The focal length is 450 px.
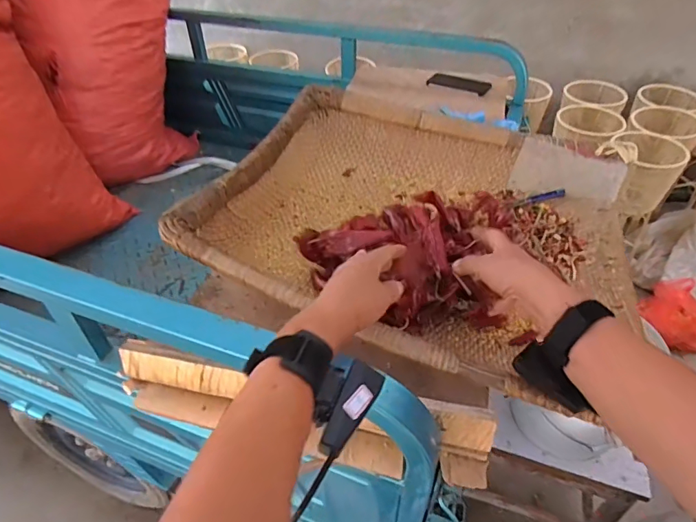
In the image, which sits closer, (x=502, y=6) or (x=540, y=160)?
(x=540, y=160)

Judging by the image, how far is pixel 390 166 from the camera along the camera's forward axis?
2.980 ft

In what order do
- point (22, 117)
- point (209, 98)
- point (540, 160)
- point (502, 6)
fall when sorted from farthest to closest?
point (502, 6), point (209, 98), point (22, 117), point (540, 160)

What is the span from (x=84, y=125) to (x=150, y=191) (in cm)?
25.1

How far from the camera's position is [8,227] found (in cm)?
103.6

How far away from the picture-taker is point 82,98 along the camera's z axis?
1.257 metres

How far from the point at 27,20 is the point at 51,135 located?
0.319m

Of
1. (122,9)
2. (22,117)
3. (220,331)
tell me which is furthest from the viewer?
(122,9)

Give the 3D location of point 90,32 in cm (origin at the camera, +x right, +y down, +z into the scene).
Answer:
(-68.8, -60.9, 119.5)

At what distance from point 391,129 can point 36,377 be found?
81.4cm

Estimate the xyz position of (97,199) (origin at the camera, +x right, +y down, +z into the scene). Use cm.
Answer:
(-68.1, -16.6, 121.5)

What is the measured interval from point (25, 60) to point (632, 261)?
223.4 cm

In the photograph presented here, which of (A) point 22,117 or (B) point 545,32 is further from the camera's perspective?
(B) point 545,32

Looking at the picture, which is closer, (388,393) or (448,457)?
(388,393)

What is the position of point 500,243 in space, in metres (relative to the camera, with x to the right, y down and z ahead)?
(0.169, -0.019, 0.498)

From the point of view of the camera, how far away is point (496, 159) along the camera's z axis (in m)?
0.878

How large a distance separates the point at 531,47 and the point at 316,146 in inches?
66.80

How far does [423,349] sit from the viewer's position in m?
0.480

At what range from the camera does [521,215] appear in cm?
75.4

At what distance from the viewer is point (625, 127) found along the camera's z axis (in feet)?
5.873

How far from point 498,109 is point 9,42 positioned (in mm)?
1199

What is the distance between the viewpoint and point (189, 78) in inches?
60.37

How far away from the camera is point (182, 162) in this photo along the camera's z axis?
151.8cm
